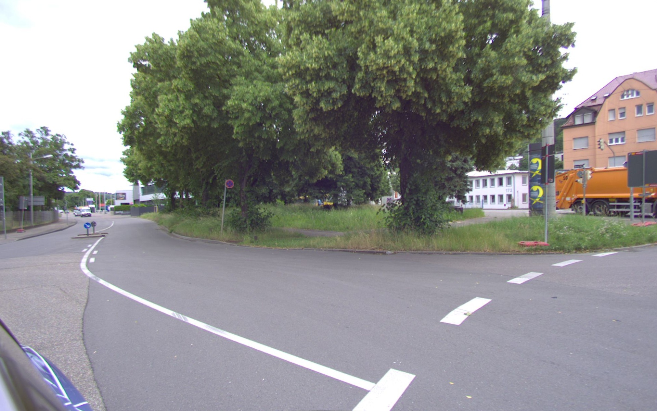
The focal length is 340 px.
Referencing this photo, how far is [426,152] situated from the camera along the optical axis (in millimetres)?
12894

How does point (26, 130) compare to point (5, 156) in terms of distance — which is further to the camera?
point (26, 130)

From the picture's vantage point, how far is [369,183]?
32505 millimetres

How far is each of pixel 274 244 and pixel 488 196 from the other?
66551 mm

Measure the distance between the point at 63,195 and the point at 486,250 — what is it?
63478 millimetres

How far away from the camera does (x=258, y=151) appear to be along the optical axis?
19722 mm

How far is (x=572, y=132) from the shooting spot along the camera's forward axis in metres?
49.5

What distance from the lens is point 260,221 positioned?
18630 mm

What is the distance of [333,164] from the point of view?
1988 centimetres

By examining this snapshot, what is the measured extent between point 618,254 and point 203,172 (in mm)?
22546

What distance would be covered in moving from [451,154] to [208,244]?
12629mm

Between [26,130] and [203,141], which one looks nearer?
[203,141]

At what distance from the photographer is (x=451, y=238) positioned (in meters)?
12.1

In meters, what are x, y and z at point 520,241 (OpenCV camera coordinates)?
(6.35, 1.17, 11.01)

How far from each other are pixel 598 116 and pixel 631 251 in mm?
47861

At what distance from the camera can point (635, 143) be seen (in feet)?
146

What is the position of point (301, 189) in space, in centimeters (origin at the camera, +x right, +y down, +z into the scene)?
(-222, -144, 3457)

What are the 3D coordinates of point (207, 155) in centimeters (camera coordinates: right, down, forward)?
(-764, -310, 2244)

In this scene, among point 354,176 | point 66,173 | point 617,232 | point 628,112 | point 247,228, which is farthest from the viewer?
point 66,173

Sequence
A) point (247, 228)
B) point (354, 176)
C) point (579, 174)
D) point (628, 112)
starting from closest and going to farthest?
point (247, 228), point (579, 174), point (354, 176), point (628, 112)

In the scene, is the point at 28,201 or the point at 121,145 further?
the point at 28,201

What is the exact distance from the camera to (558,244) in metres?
11.2

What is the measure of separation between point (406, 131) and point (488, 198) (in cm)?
6489
